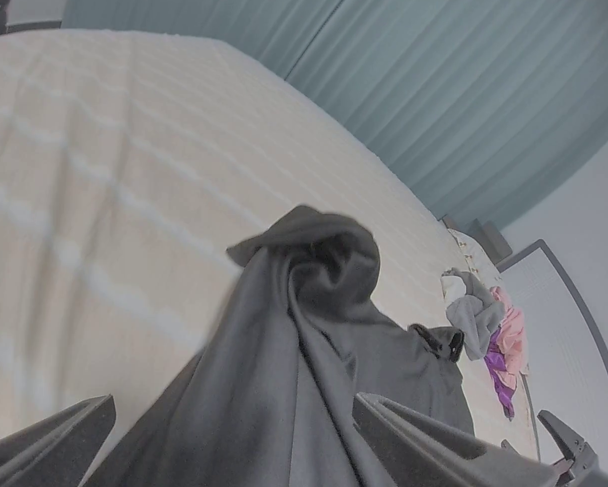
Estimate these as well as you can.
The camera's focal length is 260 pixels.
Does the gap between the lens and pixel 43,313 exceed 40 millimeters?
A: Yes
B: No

A: Yes

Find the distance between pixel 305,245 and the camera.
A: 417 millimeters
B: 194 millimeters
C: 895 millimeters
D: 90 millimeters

B: 194 millimeters

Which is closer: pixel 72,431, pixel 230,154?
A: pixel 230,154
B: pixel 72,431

B: pixel 72,431

